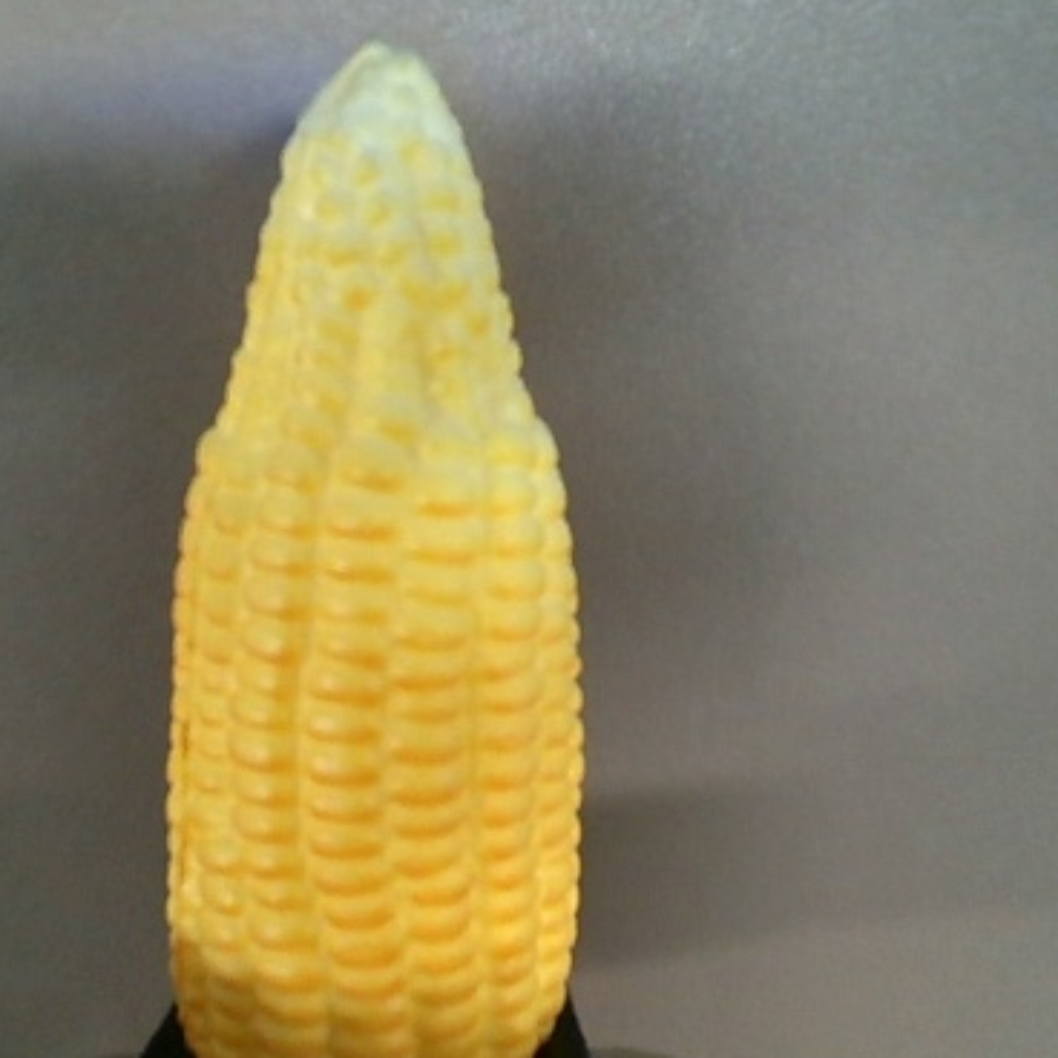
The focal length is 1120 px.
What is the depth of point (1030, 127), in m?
0.127
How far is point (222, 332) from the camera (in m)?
0.136
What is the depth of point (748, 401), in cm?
14.0
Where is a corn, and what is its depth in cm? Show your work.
Position in the image: (375, 766)
Edge pixels: (175, 659), (575, 666)
Span in pixels = sqrt((575 - 175)**2 + (666 - 659)**2) = 400 px
Actual span ~ 4.2 cm
Depth = focal length * actual span / span in pixels = 1120 * 4.2 / 400 = 11.8 cm
